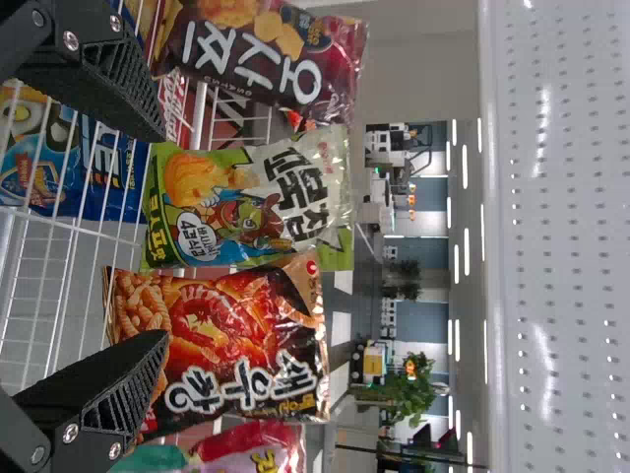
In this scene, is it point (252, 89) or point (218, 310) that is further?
point (252, 89)

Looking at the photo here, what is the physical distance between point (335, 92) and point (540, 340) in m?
0.340

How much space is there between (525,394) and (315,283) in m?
0.220

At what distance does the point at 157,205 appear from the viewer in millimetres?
380

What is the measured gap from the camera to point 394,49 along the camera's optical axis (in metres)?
1.857

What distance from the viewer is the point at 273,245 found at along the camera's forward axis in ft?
1.294

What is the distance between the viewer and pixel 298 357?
368 millimetres

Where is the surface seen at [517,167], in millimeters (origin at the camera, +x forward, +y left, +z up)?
(396, -203, 69)

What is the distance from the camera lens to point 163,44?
0.401m

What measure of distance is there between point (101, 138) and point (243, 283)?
22.3 centimetres

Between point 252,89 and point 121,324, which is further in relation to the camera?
point 252,89

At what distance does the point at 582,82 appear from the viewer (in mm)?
397

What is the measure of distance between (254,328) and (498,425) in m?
0.241

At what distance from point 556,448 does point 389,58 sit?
1904 millimetres

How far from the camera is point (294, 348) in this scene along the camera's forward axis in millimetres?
368

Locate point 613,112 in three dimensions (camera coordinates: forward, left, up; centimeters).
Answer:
(38.4, -29.4, 12.2)

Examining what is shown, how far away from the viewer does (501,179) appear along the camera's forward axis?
39.7 centimetres

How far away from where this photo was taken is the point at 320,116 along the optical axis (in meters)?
0.452

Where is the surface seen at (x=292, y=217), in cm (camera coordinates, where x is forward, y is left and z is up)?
(38.7, 2.6, 1.7)

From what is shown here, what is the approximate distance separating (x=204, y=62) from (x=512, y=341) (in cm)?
41.7
